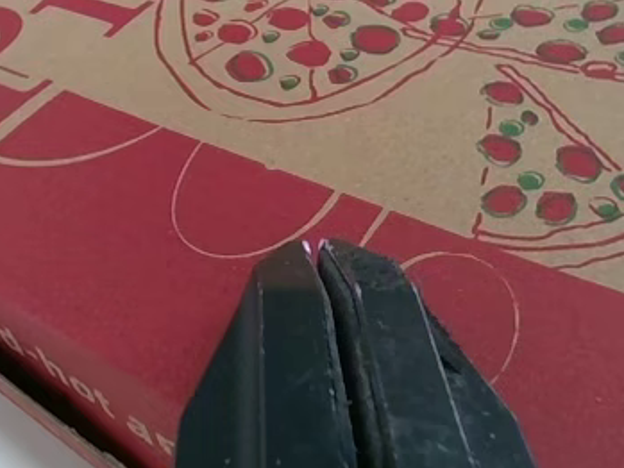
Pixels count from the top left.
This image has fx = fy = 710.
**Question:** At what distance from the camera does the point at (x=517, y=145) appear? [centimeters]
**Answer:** About 12.6 centimeters.

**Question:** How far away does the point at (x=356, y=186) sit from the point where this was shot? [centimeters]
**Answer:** The point at (x=356, y=186) sits about 12.3 centimeters away.

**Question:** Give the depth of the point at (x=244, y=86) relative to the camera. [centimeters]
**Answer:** I'd estimate 14.6 centimeters.

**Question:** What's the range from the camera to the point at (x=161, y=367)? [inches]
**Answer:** The depth is 4.0 inches.

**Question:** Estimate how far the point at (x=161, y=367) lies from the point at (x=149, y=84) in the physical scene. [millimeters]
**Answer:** They're about 71 millimeters apart.

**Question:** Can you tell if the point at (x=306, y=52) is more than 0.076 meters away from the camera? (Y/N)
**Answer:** Y

